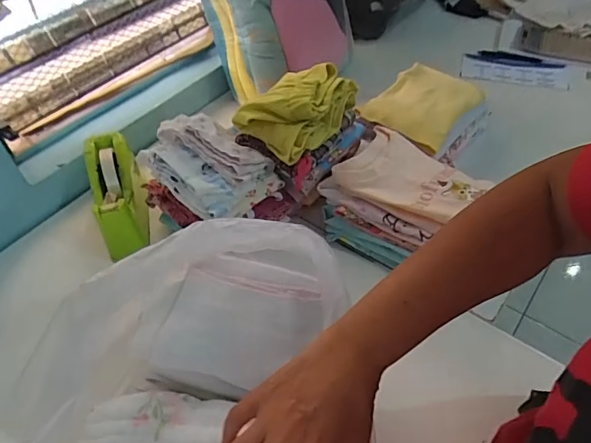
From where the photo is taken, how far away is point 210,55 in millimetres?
986

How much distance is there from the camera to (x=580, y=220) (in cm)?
29.6

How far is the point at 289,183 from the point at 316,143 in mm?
79

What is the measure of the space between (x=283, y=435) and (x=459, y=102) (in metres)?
0.665

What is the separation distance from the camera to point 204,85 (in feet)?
3.075

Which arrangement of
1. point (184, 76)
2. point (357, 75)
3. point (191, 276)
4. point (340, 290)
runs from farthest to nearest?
point (357, 75) → point (184, 76) → point (191, 276) → point (340, 290)

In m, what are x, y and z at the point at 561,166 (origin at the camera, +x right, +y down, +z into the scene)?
(0.192, -0.039, 0.333)

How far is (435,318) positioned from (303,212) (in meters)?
0.427

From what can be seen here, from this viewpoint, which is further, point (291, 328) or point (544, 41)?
point (544, 41)

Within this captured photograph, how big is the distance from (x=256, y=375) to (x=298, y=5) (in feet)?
2.302

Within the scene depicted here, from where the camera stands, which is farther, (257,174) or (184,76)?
(184,76)

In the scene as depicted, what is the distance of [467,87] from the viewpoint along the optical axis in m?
0.815

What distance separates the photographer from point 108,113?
0.868m

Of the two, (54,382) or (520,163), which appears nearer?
(54,382)

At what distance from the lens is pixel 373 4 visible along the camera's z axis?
1014 mm

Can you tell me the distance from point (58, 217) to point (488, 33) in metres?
1.124

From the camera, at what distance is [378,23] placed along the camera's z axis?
1.056 meters

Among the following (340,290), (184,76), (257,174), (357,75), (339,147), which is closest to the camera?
(340,290)

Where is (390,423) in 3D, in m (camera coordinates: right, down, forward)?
(0.119, 0.255, 0.561)

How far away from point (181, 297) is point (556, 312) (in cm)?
49.1

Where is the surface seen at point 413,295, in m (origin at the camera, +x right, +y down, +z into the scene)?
(0.086, 0.054, 0.331)

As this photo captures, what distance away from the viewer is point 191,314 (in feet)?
1.380

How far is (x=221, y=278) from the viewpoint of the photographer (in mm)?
444
